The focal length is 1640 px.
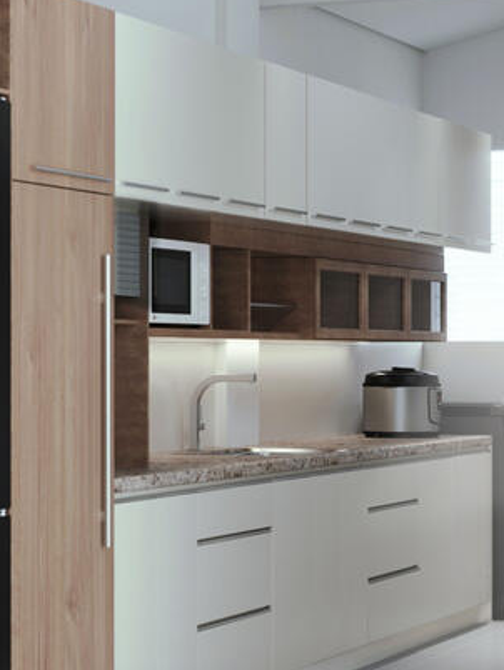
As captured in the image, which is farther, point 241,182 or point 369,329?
point 369,329

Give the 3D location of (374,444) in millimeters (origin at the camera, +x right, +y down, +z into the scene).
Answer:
(479, 427, 6424)

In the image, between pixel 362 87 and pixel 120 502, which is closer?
pixel 120 502

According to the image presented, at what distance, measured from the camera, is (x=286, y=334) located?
20.8 feet

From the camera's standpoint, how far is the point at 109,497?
4.44m

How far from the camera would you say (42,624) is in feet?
13.8

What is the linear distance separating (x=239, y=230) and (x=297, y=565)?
1202 mm

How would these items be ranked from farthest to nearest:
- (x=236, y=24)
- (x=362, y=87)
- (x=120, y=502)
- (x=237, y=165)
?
1. (x=362, y=87)
2. (x=236, y=24)
3. (x=237, y=165)
4. (x=120, y=502)

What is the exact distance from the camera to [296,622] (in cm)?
549

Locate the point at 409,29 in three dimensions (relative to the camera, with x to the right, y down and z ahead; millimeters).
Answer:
(751, -1460, 7876)

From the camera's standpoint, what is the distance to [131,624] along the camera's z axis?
4.56m

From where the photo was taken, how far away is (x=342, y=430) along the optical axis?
734 cm

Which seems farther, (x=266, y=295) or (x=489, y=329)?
(x=489, y=329)

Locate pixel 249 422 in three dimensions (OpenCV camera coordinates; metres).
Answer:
(-0.01, 0.34, 6.31)

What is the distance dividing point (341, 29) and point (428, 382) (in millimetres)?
1648

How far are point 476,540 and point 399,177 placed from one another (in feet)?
5.41

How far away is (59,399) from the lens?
14.1 ft

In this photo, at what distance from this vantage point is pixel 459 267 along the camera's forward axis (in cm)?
822

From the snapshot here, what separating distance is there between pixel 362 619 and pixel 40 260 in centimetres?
236

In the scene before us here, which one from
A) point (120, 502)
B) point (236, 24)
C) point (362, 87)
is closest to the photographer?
point (120, 502)

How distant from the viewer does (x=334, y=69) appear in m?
7.30

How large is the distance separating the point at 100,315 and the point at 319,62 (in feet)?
9.83

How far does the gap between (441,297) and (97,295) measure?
11.4ft
